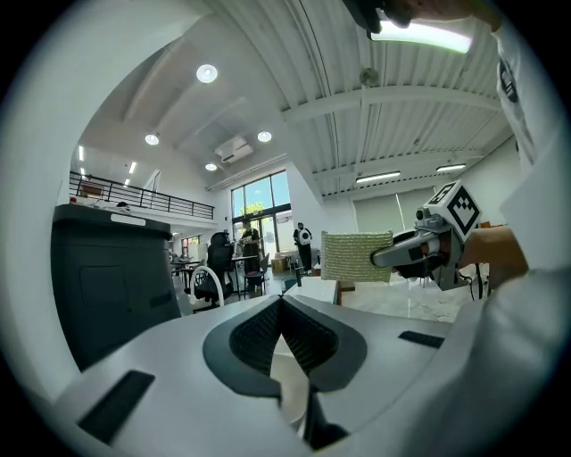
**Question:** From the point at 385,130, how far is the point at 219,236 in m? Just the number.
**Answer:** 3.0

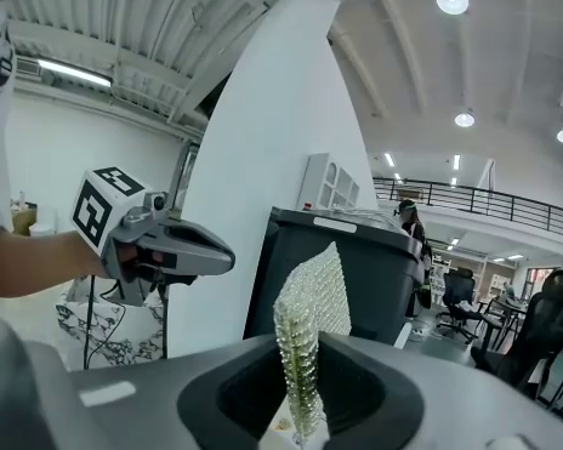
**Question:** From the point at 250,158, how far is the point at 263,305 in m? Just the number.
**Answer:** 0.5

